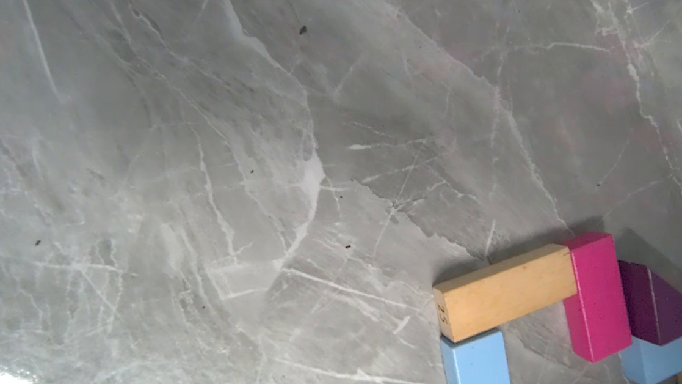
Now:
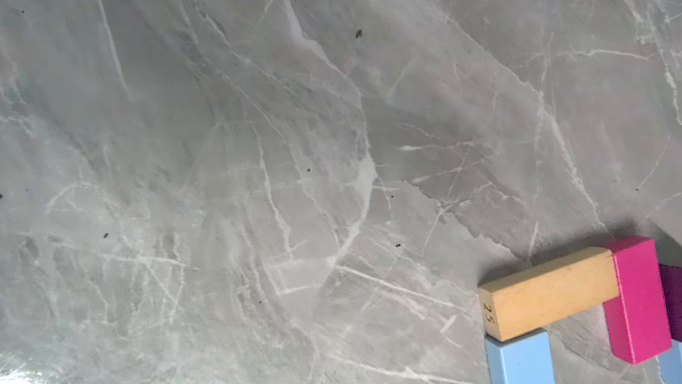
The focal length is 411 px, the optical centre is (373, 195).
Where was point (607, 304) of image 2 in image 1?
[567, 302]
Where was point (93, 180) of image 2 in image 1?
[23, 185]
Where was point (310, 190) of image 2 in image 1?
[254, 192]
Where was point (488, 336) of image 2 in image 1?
[442, 336]
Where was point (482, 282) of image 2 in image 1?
[436, 282]
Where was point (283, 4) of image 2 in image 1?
[222, 0]
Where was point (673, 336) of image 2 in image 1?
[633, 332]
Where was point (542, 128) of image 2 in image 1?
[499, 123]
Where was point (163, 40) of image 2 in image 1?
[93, 40]
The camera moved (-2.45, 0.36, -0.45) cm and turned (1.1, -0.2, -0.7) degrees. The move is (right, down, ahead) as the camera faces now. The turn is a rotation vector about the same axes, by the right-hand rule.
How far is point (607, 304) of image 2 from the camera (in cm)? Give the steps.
In image 1: (567, 302)
Lens distortion: small
With the camera's turn undone = (567, 302) rotated by (-1.1, 0.2, 0.7) degrees = (568, 313)
Shift in x = 568 - 607 = -39 px
Pixels from centre = 568 - 373 = 195 px
Depth = (focal length * move right - pixels from centre * move ahead) / shift = (411 * (-2.45) - 195 * (-0.45)) / (-39) = (-1006.95 - (-87.75)) / (-39) = -919.2 / (-39) = 23.6 cm
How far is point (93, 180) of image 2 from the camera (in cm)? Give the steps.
In image 1: (23, 185)
Lens distortion: small
With the camera's turn undone = (23, 185) rotated by (-1.1, 0.2, 0.7) degrees = (26, 189)
Shift in x = 26 - 93 = -67 px
Pixels from centre = 26 - 373 = -347 px
Depth = (focal length * move right - pixels from centre * move ahead) / shift = (411 * (-2.45) - (-347) * (-0.45)) / (-67) = (-1006.95 - 156.15) / (-67) = -1163.1 / (-67) = 17.4 cm
